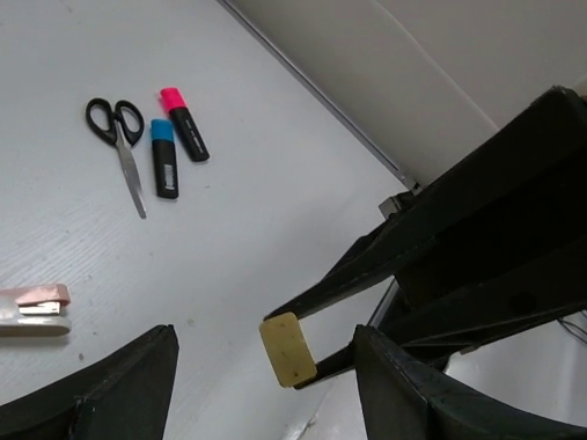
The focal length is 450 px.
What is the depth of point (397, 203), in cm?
20.8
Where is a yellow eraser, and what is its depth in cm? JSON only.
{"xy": [283, 336], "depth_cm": 14.5}
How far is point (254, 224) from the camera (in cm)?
55.5
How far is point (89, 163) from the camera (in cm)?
47.6
